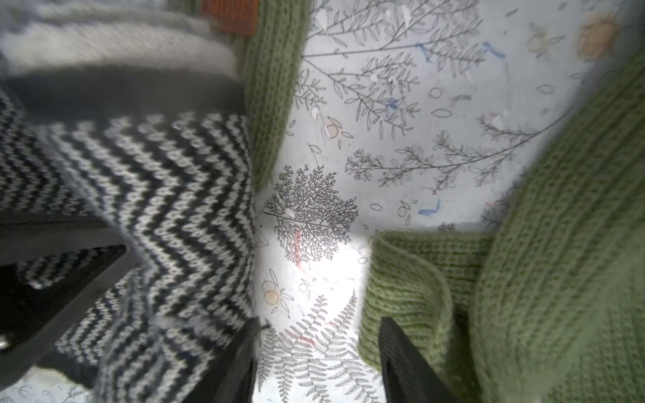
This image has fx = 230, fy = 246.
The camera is 14.4 centimetres above the table.
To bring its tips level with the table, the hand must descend 6.0 centimetres.
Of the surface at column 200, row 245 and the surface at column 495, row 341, the surface at column 200, row 245 is higher.
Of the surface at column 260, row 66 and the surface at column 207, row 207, the surface at column 207, row 207 is higher.
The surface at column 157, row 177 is 6.6 centimetres above the table.
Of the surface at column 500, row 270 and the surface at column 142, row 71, the surface at column 500, row 270 is lower.
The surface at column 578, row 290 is 2.6 centimetres above the table.
